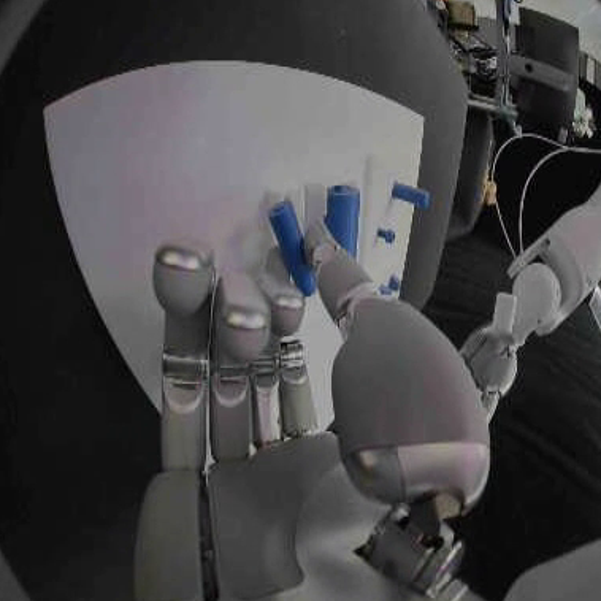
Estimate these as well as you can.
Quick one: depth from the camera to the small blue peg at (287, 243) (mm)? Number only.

122

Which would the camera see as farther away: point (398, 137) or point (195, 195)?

point (398, 137)

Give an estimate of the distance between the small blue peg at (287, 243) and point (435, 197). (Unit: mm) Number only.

424

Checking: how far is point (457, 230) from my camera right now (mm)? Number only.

1124

